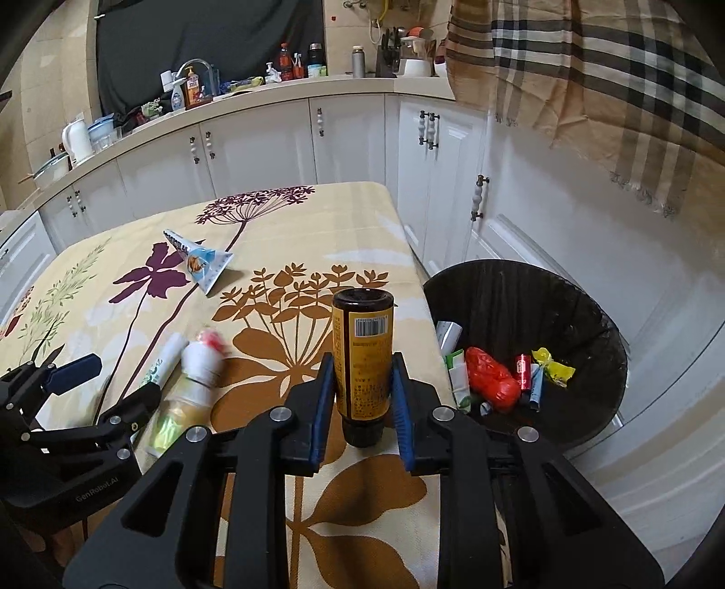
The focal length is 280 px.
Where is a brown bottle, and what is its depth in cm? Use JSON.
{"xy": [362, 345], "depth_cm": 9.9}
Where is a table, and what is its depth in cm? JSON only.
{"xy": [317, 217], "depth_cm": 30.1}
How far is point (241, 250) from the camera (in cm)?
26.1
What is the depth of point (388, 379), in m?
0.108
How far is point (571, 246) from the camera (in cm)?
37.0
